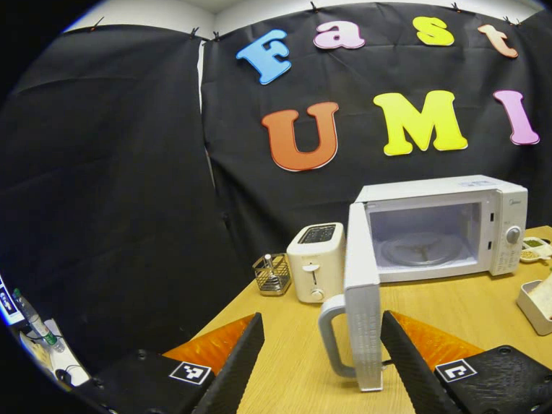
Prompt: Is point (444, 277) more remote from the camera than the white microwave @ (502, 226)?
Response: yes

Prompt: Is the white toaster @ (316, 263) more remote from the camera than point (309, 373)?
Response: yes

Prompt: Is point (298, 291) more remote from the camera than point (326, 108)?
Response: no

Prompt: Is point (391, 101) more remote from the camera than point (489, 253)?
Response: yes

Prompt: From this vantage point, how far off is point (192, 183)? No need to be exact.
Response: 0.85m

